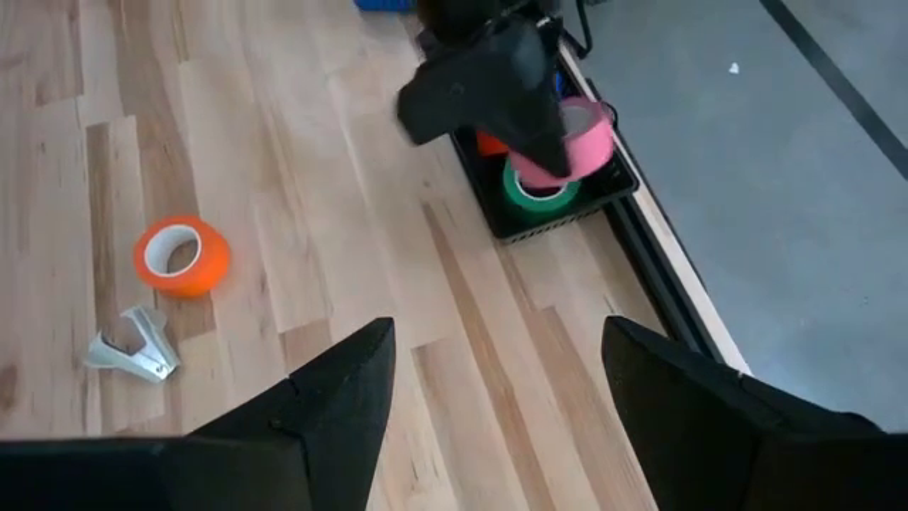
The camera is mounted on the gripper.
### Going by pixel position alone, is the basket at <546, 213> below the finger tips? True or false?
False.

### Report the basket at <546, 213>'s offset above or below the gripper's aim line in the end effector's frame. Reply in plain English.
It's 0.038 m down.

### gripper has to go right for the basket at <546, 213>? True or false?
True

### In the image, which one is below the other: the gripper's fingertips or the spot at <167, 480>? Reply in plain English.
In the image, the spot at <167, 480> is below the gripper's fingertips.

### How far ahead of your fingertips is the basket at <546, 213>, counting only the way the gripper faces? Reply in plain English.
I'd say 0.246 m.

